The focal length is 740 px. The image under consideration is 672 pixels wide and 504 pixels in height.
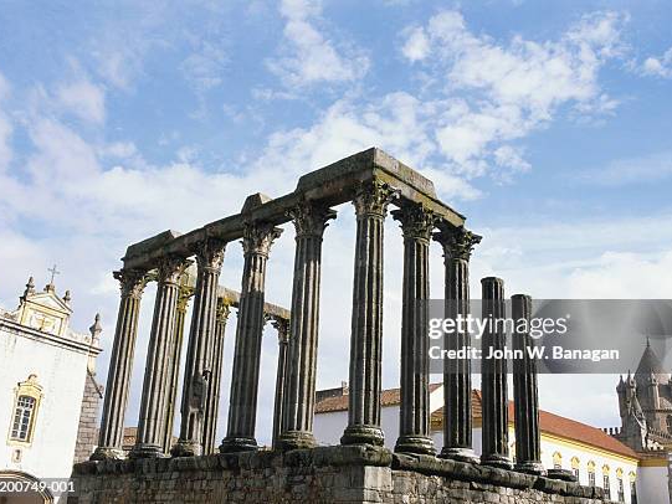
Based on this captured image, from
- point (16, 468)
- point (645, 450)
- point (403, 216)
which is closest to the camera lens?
point (403, 216)

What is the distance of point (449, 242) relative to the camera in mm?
17483

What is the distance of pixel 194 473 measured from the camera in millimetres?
16103

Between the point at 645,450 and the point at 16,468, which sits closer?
the point at 16,468

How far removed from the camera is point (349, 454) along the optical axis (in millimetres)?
12787

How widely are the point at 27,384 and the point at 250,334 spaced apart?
581 inches

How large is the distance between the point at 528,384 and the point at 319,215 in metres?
6.84

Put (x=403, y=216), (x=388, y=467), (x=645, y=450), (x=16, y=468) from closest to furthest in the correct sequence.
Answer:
1. (x=388, y=467)
2. (x=403, y=216)
3. (x=16, y=468)
4. (x=645, y=450)

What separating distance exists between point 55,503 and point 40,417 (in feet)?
10.7

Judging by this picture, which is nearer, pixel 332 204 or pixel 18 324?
pixel 332 204

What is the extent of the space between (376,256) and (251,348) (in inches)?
161

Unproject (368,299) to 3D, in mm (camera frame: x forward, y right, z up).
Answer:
(14251, 624, -923)

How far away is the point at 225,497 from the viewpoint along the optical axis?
49.3 ft

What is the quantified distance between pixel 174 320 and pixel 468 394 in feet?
28.0

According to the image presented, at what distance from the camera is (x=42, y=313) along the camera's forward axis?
29.0 m

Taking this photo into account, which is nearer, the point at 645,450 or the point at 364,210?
the point at 364,210

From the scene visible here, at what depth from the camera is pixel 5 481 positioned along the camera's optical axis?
2690 centimetres

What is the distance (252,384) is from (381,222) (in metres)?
4.87

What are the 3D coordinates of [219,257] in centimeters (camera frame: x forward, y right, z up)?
(1901, -300, -14)

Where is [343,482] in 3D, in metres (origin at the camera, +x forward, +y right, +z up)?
(12.77, 0.13, -3.98)

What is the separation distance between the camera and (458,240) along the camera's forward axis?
1748 centimetres

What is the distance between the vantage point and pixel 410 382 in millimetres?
14623

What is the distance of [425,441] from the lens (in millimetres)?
14245
